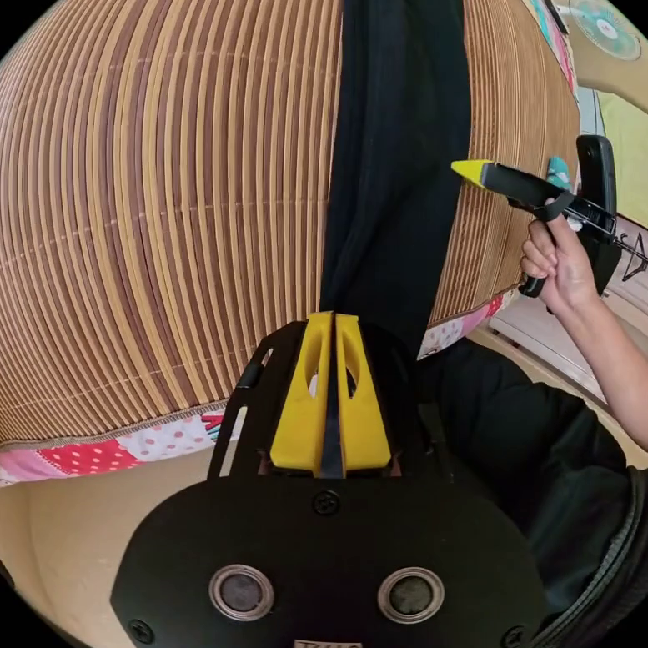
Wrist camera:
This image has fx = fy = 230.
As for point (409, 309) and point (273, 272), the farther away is point (409, 309).
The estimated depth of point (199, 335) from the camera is 14 cm.
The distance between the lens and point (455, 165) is 17 cm.
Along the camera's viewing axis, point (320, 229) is 16 cm out.
